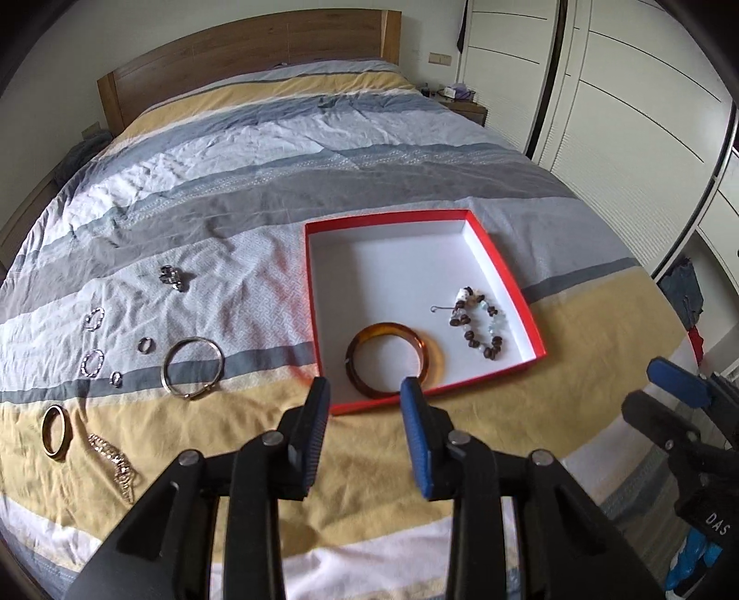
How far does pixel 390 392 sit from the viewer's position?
0.775 feet

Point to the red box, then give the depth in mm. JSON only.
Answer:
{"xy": [528, 320], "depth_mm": 249}

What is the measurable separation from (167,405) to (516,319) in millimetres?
362

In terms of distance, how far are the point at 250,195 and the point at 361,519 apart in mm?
467

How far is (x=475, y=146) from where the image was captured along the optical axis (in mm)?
591

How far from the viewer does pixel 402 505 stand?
7.26 inches

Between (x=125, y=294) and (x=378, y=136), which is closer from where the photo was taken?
(x=125, y=294)

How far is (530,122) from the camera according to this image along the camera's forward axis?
1.074 m

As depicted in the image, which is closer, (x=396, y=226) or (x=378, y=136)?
(x=396, y=226)

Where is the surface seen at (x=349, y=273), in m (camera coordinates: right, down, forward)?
(-0.018, -0.042, 0.314)

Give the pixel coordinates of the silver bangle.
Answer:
(192,367)

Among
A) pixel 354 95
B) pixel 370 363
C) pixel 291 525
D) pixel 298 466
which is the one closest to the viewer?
pixel 298 466

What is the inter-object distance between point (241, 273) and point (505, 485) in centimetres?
32.5

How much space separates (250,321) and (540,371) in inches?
11.86

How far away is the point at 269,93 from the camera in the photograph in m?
0.916

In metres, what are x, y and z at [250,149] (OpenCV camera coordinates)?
(-0.275, -0.383, 0.555)

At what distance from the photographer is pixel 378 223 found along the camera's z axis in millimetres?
322

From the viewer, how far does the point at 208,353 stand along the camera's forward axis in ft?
0.821

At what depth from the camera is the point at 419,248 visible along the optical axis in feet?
1.111
